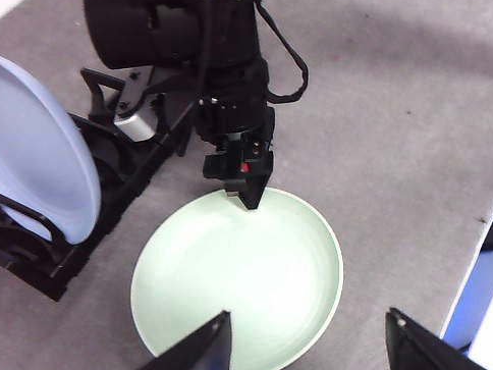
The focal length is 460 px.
tool tip to the green plate seen at (241, 282)	0.33 m.
fingertip plane to the rack seen at (37, 263)	0.31 m.
left or right the rack seen at (37, 263)	Left.
fingertips to the blue plate seen at (26, 140)	0.44 m.
